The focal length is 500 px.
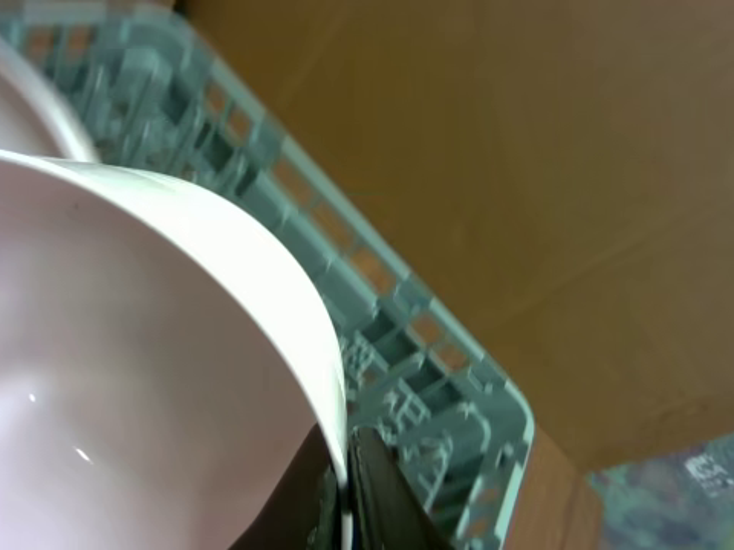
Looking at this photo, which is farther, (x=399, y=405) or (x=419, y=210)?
(x=419, y=210)

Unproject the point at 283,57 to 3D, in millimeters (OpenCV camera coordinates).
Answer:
(-99, -258, 580)

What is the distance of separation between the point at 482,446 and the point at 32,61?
0.47 m

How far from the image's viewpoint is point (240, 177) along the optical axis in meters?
0.45

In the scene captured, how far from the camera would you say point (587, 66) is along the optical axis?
0.44m

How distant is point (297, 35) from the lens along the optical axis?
56.1 cm

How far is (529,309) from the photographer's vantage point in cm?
55.4

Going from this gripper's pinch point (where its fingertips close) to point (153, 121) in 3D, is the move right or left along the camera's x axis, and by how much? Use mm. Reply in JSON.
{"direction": "left", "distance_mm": 190}

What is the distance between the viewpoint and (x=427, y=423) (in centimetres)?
44.7

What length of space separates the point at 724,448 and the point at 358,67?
54.9 centimetres

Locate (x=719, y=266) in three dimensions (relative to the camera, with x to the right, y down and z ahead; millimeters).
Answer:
(315, -8, 457)

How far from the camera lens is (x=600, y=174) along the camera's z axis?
1.553 feet

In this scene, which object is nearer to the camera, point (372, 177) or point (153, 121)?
point (153, 121)

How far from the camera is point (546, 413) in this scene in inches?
23.26

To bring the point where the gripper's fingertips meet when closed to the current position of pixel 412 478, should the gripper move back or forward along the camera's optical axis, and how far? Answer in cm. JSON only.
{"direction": "forward", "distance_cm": 31.8}

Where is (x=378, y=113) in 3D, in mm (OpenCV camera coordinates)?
(12, -179, 551)

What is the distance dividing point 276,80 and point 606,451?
0.58 m

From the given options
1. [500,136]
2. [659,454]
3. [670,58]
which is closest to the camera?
[670,58]

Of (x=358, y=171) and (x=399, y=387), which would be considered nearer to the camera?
(x=399, y=387)

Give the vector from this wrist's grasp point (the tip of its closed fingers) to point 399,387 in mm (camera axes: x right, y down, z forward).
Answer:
(34, 67, 355)

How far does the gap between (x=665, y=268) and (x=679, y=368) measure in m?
0.11

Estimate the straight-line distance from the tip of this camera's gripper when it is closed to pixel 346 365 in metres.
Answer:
0.35

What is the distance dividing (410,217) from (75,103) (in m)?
0.35

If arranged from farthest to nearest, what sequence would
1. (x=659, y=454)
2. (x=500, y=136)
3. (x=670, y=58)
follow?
(x=659, y=454), (x=500, y=136), (x=670, y=58)

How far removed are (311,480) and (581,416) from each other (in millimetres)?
576

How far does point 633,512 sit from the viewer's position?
590 millimetres

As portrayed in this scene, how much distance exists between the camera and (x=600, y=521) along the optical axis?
0.57 m
